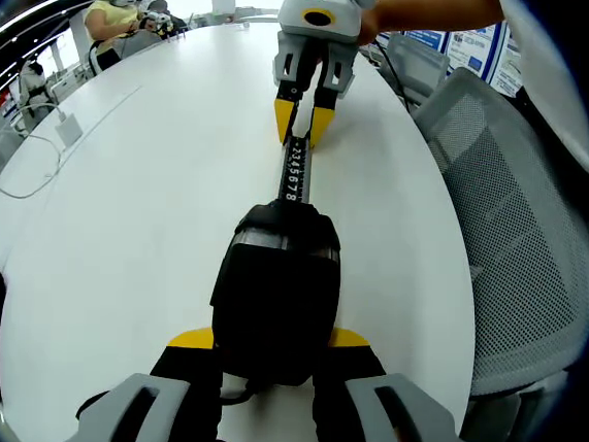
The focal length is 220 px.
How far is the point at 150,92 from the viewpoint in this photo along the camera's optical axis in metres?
0.321

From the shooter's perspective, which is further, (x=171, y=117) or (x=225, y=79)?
(x=225, y=79)

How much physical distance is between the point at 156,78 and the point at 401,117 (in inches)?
21.95

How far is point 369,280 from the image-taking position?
16.2cm

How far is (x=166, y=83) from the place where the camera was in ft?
1.127

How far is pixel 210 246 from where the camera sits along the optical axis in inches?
6.37

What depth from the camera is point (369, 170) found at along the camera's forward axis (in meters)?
0.230

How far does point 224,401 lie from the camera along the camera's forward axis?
3.58 inches

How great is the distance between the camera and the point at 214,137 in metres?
0.234

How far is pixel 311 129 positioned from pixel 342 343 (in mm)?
197

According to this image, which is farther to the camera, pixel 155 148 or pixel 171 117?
pixel 171 117

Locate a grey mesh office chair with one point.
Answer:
[508, 215]

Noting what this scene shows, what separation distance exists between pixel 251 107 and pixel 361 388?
326 millimetres

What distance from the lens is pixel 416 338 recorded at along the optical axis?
0.456 ft

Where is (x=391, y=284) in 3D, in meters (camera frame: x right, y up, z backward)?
(0.081, -0.052, -0.162)

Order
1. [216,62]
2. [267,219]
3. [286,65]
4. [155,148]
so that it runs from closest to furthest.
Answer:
[267,219] < [286,65] < [155,148] < [216,62]

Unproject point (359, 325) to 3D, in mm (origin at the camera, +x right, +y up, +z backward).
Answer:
(49, -76, -143)

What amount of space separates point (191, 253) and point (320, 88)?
20.0 centimetres
